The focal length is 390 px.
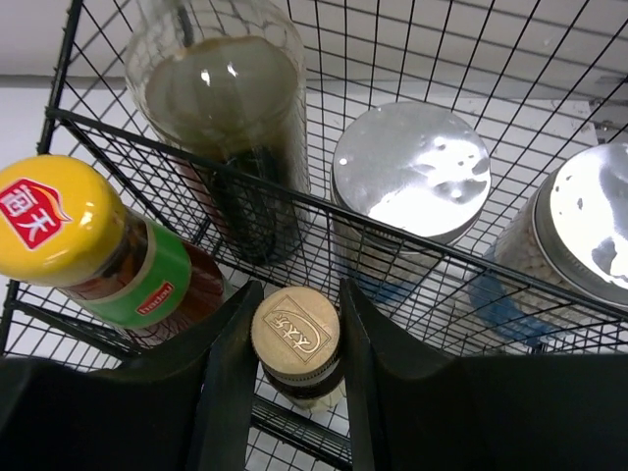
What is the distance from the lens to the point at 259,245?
0.24 m

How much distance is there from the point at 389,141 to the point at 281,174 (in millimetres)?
52

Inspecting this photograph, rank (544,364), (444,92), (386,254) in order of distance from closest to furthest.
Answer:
(544,364) < (386,254) < (444,92)

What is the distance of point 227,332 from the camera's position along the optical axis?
95 millimetres

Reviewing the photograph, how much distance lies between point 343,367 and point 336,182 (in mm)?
64

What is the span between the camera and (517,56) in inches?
14.72

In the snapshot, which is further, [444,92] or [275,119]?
[444,92]

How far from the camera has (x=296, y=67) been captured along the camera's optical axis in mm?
140

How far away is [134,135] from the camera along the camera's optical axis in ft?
0.46

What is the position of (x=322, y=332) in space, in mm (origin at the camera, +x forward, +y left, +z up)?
(117, -2, -28)

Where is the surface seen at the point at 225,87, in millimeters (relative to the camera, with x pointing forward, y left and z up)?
(125, 29, 49)

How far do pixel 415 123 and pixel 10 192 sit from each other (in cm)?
12.5

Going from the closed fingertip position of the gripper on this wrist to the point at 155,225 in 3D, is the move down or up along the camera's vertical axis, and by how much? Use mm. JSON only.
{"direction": "up", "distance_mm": 24}

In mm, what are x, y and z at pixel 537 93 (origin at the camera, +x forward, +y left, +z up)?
(385, -222, 145)

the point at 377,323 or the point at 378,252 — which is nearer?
the point at 377,323

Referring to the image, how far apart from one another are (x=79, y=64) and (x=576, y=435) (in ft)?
1.66

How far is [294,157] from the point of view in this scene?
172mm

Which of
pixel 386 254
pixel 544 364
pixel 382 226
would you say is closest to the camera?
pixel 544 364

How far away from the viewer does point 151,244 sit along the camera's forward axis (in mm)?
121

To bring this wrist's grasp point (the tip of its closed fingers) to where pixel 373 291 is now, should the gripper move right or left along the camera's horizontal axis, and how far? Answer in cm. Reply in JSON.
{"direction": "right", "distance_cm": 3.5}

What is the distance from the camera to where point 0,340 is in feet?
0.53

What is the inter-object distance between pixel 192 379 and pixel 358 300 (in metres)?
0.06

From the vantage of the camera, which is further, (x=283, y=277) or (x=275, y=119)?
(x=283, y=277)

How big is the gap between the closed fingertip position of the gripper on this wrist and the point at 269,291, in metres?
0.15

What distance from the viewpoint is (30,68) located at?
0.41 m

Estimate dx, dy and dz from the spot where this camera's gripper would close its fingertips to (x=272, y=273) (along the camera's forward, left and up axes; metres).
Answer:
(0.139, 0.027, -0.007)
